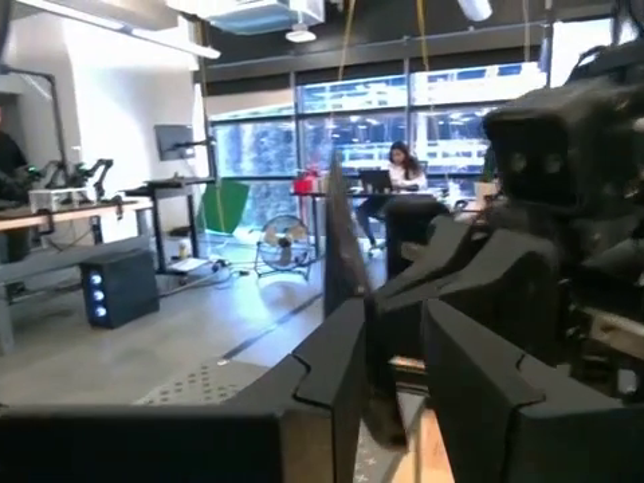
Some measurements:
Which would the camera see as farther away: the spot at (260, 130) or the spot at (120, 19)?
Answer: The spot at (260, 130) is farther.
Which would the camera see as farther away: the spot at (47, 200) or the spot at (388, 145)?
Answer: The spot at (388, 145) is farther.
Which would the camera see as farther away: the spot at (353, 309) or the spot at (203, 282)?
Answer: The spot at (203, 282) is farther.
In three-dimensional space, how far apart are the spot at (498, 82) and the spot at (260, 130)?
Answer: Somewhere around 2.64 meters.
